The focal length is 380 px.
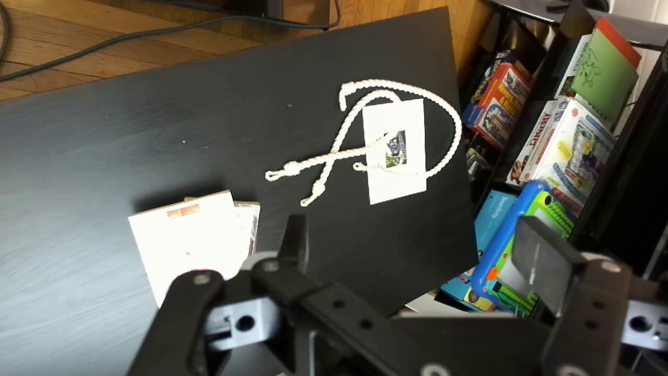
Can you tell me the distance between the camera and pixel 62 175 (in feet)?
1.621

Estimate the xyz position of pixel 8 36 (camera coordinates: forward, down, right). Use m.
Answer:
(0.791, -0.317, -0.677)

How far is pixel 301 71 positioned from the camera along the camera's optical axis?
0.602m

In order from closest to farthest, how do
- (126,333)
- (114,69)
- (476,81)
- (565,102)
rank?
(126,333), (114,69), (565,102), (476,81)

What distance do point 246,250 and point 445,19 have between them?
534mm

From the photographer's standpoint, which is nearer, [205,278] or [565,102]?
[205,278]

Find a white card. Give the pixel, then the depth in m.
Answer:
(399, 186), 0.731 m

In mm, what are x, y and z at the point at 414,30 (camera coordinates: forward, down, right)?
(672, -281, 135)

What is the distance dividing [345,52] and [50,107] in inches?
16.39

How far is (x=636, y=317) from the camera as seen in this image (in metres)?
0.113

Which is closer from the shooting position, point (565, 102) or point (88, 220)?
point (88, 220)

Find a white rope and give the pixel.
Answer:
[334, 156]

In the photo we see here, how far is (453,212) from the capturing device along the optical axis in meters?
0.806

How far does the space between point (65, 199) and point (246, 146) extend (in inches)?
9.66

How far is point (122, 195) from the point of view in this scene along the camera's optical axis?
1.733ft

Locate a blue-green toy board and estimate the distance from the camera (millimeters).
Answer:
(503, 235), 962 millimeters

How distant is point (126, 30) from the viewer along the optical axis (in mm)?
874

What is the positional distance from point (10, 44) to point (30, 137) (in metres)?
0.500

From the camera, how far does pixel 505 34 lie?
132.5cm

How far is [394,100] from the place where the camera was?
683 mm
